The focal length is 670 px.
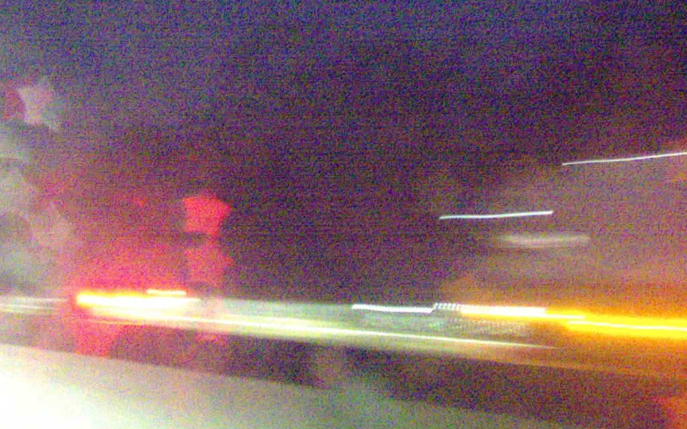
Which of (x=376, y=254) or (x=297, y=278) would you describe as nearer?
(x=297, y=278)

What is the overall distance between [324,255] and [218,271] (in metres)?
7.87

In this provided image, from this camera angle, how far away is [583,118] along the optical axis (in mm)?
35030

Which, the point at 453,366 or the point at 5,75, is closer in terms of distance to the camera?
the point at 5,75

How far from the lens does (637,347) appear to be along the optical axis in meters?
13.8

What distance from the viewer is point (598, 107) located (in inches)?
1378

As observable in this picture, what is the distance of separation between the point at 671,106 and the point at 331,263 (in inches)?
924

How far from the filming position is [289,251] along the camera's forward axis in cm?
5223

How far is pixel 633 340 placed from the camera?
45.8ft

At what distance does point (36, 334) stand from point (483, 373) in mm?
7209

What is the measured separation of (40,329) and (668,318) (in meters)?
11.4

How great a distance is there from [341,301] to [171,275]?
16.6 meters

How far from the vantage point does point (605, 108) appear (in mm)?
34973

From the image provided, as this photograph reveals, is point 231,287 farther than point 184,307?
Yes

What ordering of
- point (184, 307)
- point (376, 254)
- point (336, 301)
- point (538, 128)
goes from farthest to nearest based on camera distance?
point (538, 128) → point (376, 254) → point (336, 301) → point (184, 307)

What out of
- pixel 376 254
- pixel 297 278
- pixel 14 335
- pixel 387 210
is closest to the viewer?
pixel 14 335

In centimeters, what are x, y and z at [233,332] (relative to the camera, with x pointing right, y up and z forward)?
(-106, -110, 628)

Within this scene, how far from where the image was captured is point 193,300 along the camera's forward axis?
53.4ft

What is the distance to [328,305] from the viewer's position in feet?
123

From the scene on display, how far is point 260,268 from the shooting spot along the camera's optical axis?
44322 mm

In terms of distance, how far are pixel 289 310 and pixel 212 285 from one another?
35.3 feet

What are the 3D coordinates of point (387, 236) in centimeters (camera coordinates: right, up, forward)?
(299, -159, 4984)

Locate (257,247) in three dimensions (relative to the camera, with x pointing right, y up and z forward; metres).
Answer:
(-7.51, -2.81, 57.48)
